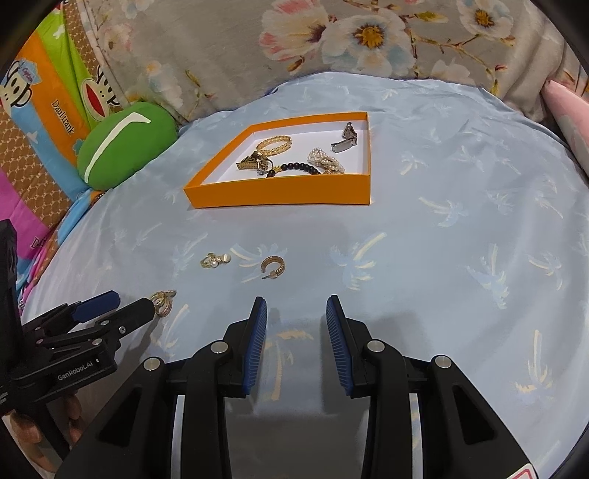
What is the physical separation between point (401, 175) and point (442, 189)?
5.0 cm

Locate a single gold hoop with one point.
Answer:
(272, 266)

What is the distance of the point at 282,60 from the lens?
422 millimetres

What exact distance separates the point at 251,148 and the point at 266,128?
4.8cm

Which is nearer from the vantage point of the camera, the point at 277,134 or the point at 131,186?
the point at 277,134

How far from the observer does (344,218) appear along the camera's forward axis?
0.629 feet

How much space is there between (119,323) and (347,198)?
0.207 metres

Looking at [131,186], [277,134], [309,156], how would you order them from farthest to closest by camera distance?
[131,186] → [277,134] → [309,156]

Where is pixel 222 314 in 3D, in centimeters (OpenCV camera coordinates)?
(-5.3, 4.8, 15.3)

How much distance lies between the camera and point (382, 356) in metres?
0.070

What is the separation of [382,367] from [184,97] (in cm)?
75.9

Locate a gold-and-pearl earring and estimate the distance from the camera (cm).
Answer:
[214,260], 18.6 cm

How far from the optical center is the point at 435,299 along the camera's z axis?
124 mm

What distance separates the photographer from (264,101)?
48.8cm

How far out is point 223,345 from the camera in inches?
3.06

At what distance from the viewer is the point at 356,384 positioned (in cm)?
6.3

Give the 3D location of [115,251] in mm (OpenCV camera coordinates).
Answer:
(-257, 5, 250)

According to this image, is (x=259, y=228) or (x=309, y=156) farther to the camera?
(x=309, y=156)

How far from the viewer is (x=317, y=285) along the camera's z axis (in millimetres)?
153
